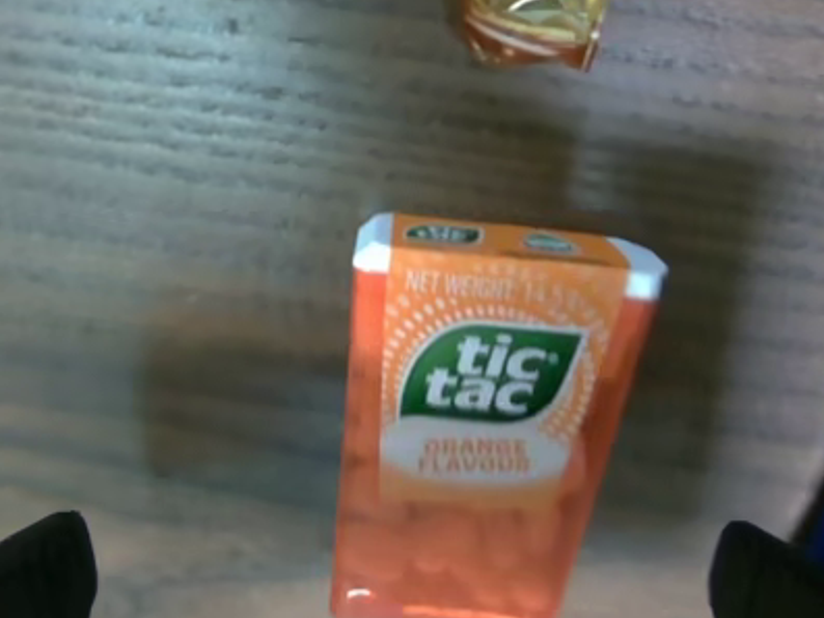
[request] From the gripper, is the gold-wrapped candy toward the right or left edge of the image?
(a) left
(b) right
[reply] b
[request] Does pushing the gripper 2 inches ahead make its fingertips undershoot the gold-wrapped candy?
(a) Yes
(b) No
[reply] b
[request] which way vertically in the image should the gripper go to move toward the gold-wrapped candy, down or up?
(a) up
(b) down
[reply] a
